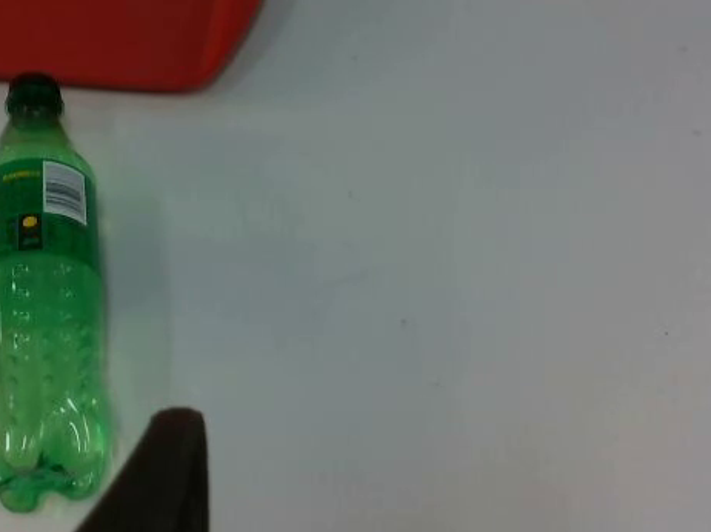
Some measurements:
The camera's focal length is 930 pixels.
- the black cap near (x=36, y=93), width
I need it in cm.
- 2.7 cm
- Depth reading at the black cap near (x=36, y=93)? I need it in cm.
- 51.7 cm
